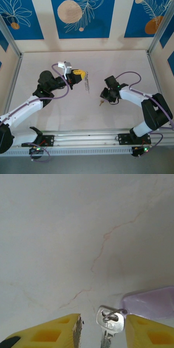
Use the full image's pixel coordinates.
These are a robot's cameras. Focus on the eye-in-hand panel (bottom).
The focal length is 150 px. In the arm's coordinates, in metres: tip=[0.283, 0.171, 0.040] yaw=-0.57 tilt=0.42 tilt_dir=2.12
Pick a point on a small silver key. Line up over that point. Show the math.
Small silver key: pixel (110, 327)
Spot straight below the gripper: (116, 301)
Offset right in the image ~ -0.005 m
Offset up in the image ~ -0.025 m
Image right, in the arm's axes = (cos(yaw), sin(yaw)) = (cos(-0.57), sin(-0.57)) = (0.842, -0.540)
Image up, in the arm's axes = (-sin(yaw), cos(yaw)) = (0.540, 0.842)
Move = offset right * image right + offset up * image up = -0.005 * (0.842, -0.540) + (-0.025) * (0.540, 0.842) = (-0.018, -0.018) m
New position = tip + move = (0.283, 0.171) + (-0.018, -0.018) = (0.265, 0.153) m
Length of the move = sqrt((-0.018)**2 + (-0.018)**2) = 0.025 m
Lined up to begin with (within 0.02 m)? 0.025 >= 0.02, so no
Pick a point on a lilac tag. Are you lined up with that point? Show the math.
Lilac tag: pixel (157, 303)
Spot straight below the gripper: (116, 301)
Offset right in the image ~ 0.029 m
Offset up in the image ~ 0.005 m
Image right, in the arm's axes = (cos(yaw), sin(yaw)) = (cos(-0.57), sin(-0.57)) = (0.842, -0.540)
Image up, in the arm's axes = (-sin(yaw), cos(yaw)) = (0.540, 0.842)
Move = offset right * image right + offset up * image up = 0.029 * (0.842, -0.540) + 0.005 * (0.540, 0.842) = (0.027, -0.011) m
New position = tip + move = (0.283, 0.171) + (0.027, -0.011) = (0.310, 0.160) m
Length of the move = sqrt(0.027**2 + (-0.011)**2) = 0.029 m
Lined up (within 0.02 m)? 0.029 >= 0.02, so no
